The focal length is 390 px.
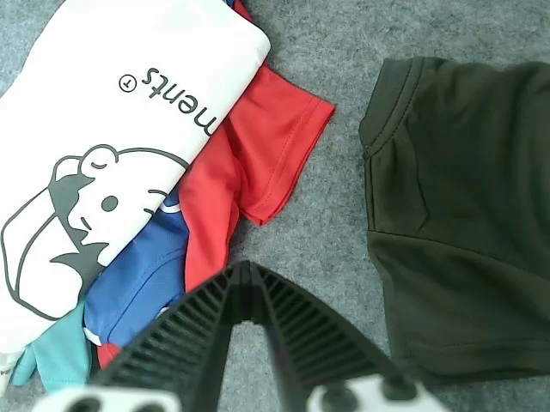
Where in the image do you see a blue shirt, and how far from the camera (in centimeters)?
(137, 282), 24.7 centimeters

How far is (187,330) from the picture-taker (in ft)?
0.32

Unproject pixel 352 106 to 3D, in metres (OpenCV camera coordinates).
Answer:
(0.057, -0.072, 0.279)

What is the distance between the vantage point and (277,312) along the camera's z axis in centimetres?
10.4

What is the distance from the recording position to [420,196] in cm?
25.3

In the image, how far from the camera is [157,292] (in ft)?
0.81

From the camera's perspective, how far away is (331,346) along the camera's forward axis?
0.297 ft

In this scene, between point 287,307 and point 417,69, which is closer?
point 287,307

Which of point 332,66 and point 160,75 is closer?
point 160,75

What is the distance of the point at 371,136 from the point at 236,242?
0.12 metres

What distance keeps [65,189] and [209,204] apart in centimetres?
8.8

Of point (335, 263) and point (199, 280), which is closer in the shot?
point (199, 280)

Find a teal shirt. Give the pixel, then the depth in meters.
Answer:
(51,365), 0.271 meters

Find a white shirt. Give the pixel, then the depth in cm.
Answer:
(120, 146), 24.7 cm

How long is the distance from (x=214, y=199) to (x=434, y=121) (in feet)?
0.49

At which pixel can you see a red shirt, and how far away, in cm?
(257, 146), 27.0 cm

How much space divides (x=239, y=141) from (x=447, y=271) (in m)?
0.16

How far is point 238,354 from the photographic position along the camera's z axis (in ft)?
0.89

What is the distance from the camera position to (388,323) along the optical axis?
264 millimetres

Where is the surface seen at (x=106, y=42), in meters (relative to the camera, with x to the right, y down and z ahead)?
(-0.111, -0.110, 0.260)

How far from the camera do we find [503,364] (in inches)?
9.78
